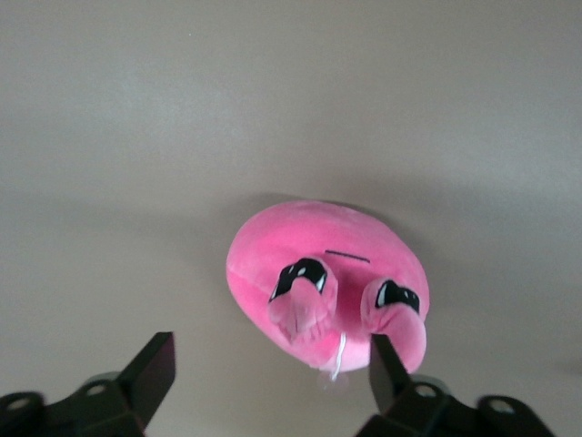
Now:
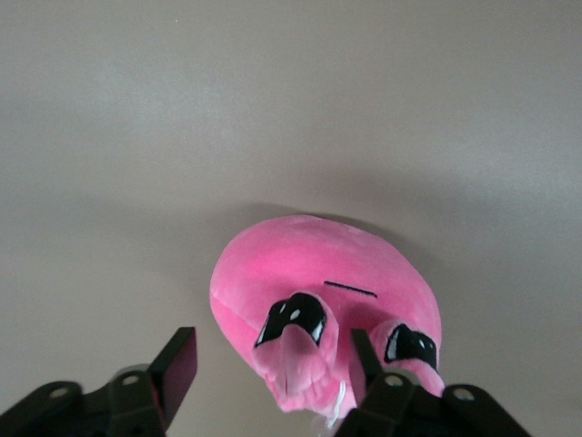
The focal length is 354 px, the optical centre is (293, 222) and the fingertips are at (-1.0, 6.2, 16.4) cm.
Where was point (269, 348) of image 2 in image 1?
[281, 300]
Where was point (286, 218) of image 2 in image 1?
[291, 202]
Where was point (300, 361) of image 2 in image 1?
[306, 304]
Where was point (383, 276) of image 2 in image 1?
[375, 246]
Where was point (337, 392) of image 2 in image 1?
[338, 344]
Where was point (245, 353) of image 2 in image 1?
[259, 318]
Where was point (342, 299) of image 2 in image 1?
[340, 264]
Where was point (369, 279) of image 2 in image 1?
[363, 248]
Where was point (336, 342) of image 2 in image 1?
[335, 294]
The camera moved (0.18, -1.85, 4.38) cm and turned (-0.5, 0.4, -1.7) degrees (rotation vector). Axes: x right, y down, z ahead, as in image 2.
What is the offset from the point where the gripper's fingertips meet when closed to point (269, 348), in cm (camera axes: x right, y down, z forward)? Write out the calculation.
In image 1: (281, 300)
Lens distortion: small
With the camera's turn undone = (281, 300) rotated by (0.5, -0.4, 1.7) degrees = (276, 296)
Shift in y = 296 - 348 = -52 px
Pixels from centre = 296 - 222 = 74 px
Depth = (focal length · move down - pixels from centre · move ahead) / shift = (354 · (-1.85) - 74 · 4.38) / (-52) = (-654.9 - 324.12) / (-52) = -979.02 / (-52) = 18.8 cm
Right of the camera = (x - centre x) · depth / focal length = (269 - 293) · 18.8 / 354 = -1.3 cm
Down from the camera = (y - centre y) · depth / focal length = (348 - 222) · 18.8 / 354 = 6.7 cm
From the fingertips = (right, down, depth) - fingertips = (-1.3, 6.7, 18.8) - (-1.0, 6.2, 16.4) = (-0.3, 0.5, 2.4) cm
Would the fingertips close on that exact spot? no
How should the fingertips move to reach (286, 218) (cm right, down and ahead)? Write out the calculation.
In image 1: (291, 202)
Lens distortion: small
With the camera's turn undone = (291, 202) rotated by (0.5, -0.4, 1.7) degrees = (289, 199)
Shift in y = 199 - 218 = -19 px
Pixels from centre = 199 - 222 = -23 px
Depth = (focal length · move down - pixels from centre · move ahead) / shift = (354 · (-1.85) - (-23) · 4.38) / (-19) = (-654.9 - (-100.74)) / (-19) = -554.16 / (-19) = 29.2 cm
Right of the camera = (x - centre x) · depth / focal length = (286 - 293) · 29.2 / 354 = -0.6 cm
Down from the camera = (y - centre y) · depth / focal length = (218 - 222) · 29.2 / 354 = -0.3 cm
From the fingertips = (right, down, depth) - fingertips = (-0.6, -0.3, 29.2) - (-1.0, 6.2, 16.4) = (0.4, -6.5, 12.8) cm
Would the fingertips close on that exact spot? no
